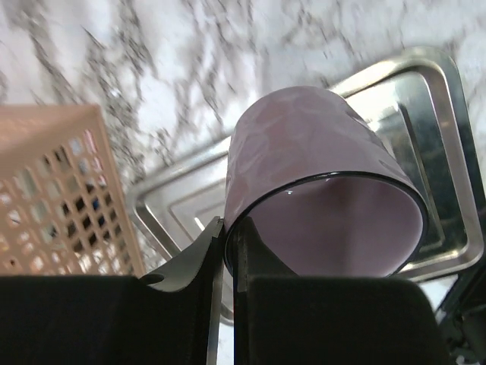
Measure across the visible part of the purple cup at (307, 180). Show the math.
Physical size ~ 7.8 cm
Opposite edges: (227, 177), (412, 185)
Size in the image = sqrt((412 - 227)**2 + (185 - 177)**2) = 185 px
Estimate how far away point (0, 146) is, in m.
0.200
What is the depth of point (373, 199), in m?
0.158
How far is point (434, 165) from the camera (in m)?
0.284
